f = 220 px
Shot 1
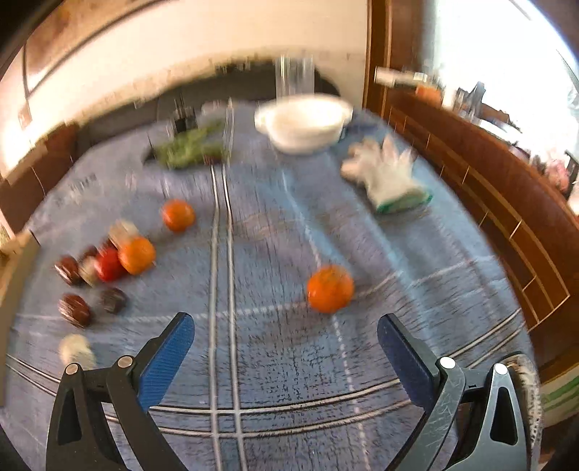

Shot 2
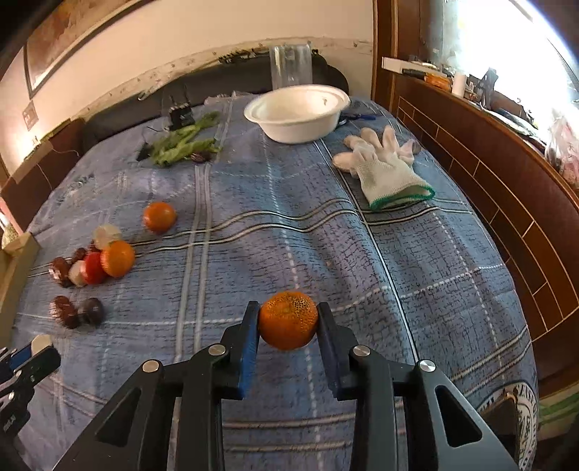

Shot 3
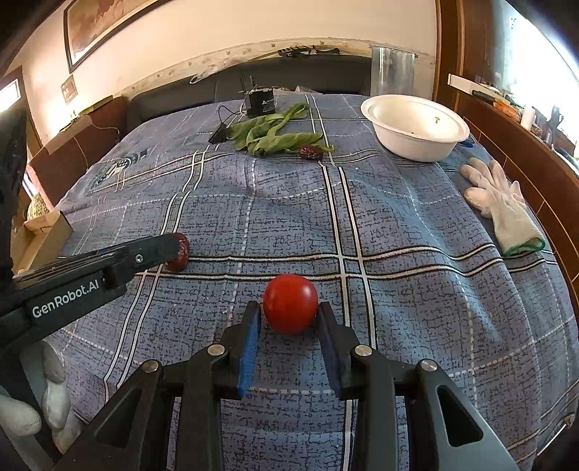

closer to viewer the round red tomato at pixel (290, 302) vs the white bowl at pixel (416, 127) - the round red tomato
